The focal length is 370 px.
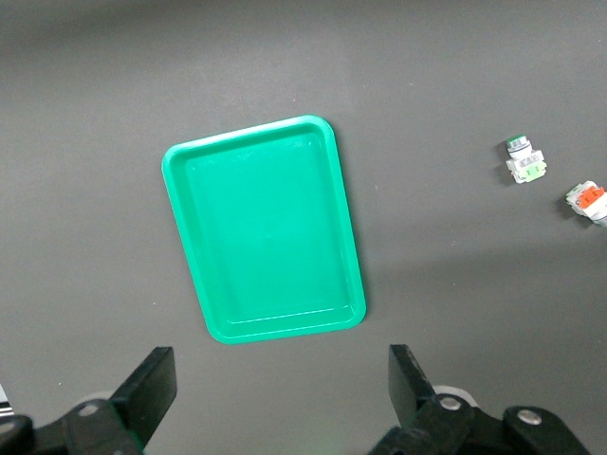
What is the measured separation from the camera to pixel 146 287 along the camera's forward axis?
63.5cm

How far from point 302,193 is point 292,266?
120mm

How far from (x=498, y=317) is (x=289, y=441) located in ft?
1.42

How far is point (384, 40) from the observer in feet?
1.66

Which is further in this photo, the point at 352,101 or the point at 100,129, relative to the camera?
the point at 100,129

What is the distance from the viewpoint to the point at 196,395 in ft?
2.22

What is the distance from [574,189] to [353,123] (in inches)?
12.83

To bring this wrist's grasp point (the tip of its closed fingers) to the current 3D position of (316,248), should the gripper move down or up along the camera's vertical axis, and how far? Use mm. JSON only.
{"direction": "up", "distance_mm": 35}

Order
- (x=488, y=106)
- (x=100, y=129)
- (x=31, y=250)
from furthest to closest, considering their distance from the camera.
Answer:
1. (x=31, y=250)
2. (x=100, y=129)
3. (x=488, y=106)

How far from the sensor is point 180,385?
67.5cm

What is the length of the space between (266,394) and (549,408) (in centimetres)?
47.9

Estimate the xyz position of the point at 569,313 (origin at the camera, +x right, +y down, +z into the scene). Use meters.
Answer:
(0.407, 0.127, 0.564)

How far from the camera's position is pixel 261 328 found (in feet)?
2.00

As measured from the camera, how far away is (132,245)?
61.9 cm

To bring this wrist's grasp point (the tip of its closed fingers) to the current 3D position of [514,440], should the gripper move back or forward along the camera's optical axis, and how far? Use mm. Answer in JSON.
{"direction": "back", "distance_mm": 72}

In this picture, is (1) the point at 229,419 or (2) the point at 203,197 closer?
(2) the point at 203,197

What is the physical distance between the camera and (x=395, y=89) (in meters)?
0.52

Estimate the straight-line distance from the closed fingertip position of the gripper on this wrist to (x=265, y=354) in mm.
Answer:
502

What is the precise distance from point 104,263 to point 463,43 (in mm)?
657

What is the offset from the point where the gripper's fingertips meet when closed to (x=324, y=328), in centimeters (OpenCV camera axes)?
(4.0, 9.2, 42.1)

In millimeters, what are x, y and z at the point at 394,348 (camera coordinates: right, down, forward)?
(34, 45, 141)

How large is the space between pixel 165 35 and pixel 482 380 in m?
0.73

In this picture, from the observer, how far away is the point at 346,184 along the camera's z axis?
55.6cm

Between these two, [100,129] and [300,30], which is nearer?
[300,30]

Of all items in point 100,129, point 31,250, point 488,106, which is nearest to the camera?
point 488,106

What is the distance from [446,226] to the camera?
1.817ft

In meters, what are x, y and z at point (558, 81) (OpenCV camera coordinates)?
(0.341, -0.204, 0.493)
